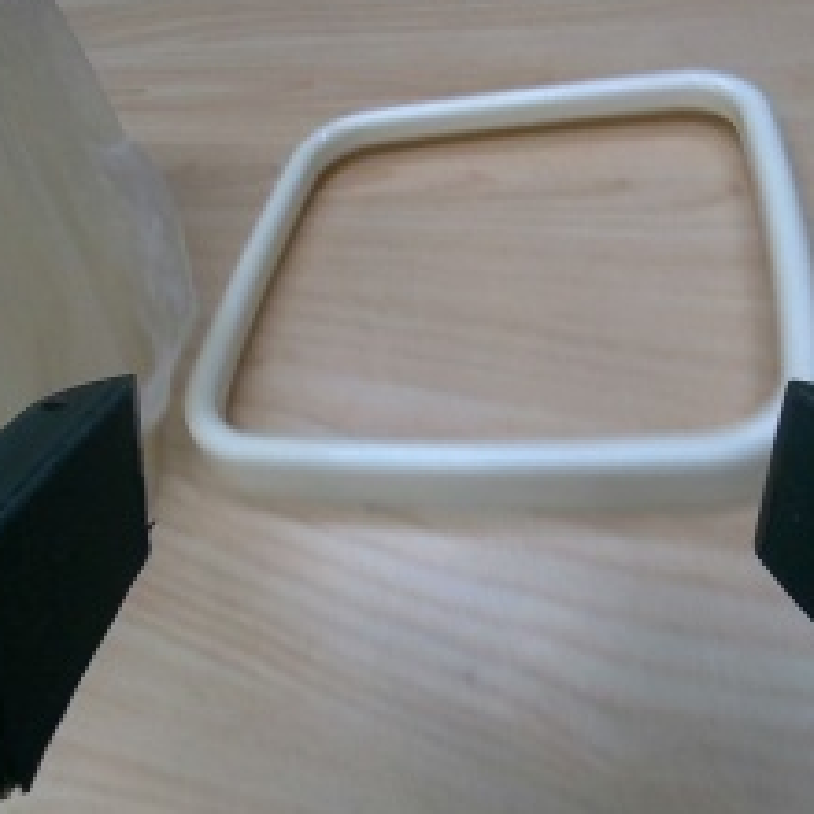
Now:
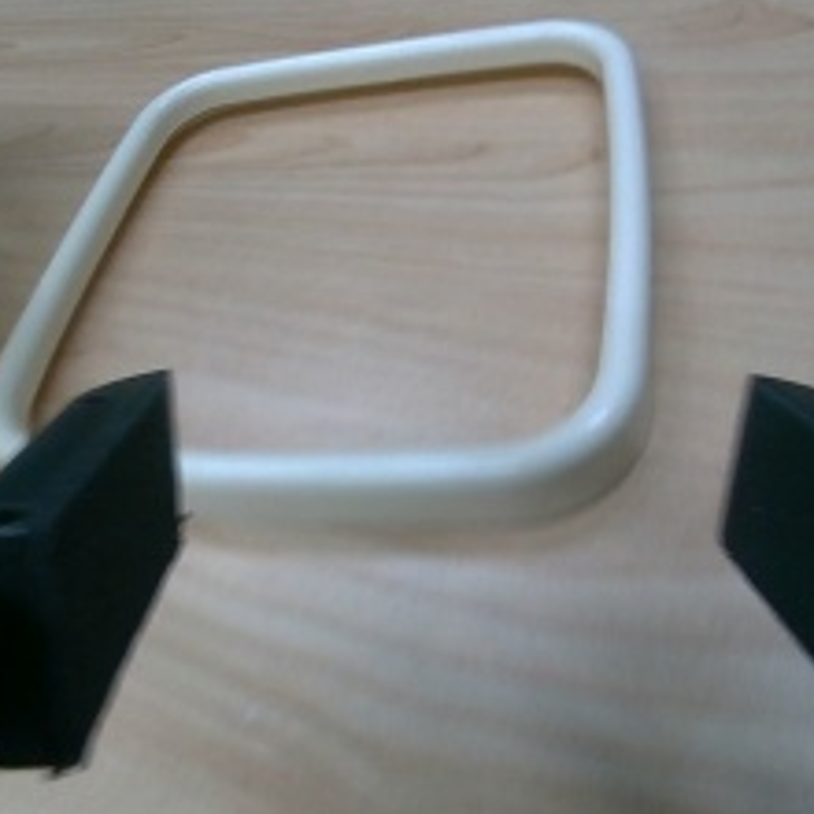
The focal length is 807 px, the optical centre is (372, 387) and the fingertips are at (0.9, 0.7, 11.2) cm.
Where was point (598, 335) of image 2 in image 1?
[770, 346]
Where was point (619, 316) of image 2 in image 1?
[792, 329]
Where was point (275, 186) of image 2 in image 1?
[427, 216]
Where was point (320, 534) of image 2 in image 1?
[520, 515]
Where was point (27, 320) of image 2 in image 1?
[216, 333]
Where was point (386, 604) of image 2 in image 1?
[597, 579]
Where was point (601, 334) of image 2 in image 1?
[776, 345]
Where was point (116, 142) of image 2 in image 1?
[276, 176]
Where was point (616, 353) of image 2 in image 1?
[795, 361]
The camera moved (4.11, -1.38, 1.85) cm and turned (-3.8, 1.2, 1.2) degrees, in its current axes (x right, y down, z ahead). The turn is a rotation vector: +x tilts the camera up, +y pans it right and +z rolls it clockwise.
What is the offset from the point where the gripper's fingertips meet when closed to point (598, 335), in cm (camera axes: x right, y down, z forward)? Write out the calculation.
Same point in image 1: (770, 346)
Lens distortion: small
Corrected for the turn = (770, 346) rotated by (3.8, -1.2, -1.2) degrees = (750, 285)
Shift in x = 750 - 598 = 152 px
Pixels from centre = 750 - 372 = 378 px
Depth = (focal length * move right - pixels from centre * move ahead) / shift = (807 * 4.11 - 378 * 1.85) / 152 = (3316.77 - 699.3) / 152 = 2617.47 / 152 = 17.2 cm
Right of the camera = (x - centre x) * depth / focal length = (598 - 372) * 17.2 / 807 = 4.8 cm
Down from the camera = (y - centre y) * depth / focal length = (335 - 387) * 17.2 / 807 = -1.1 cm
Offset = (right, down, depth) - fingertips = (4.8, -1.1, 17.2) - (0.9, 0.7, 11.2) = (3.9, -1.8, 6.0) cm
Would closing now pinch that exact spot? no
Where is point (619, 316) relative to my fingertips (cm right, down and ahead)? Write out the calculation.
Same point in image 1: (792, 329)
Lens distortion: small
Corrected for the turn = (792, 329) rotated by (3.8, -1.2, -1.2) degrees = (772, 267)
Shift in x = 772 - 619 = 153 px
Pixels from centre = 772 - 372 = 400 px
Depth = (focal length * move right - pixels from centre * move ahead) / shift = (807 * 4.11 - 400 * 1.85) / 153 = (3316.77 - 740) / 153 = 2576.77 / 153 = 16.8 cm
Right of the camera = (x - centre x) * depth / focal length = (619 - 372) * 16.8 / 807 = 5.1 cm
Down from the camera = (y - centre y) * depth / focal length = (316 - 387) * 16.8 / 807 = -1.5 cm
Offset = (right, down, depth) - fingertips = (5.1, -1.5, 16.8) - (0.9, 0.7, 11.2) = (4.2, -2.2, 5.6) cm
Would closing now pinch that exact spot? no
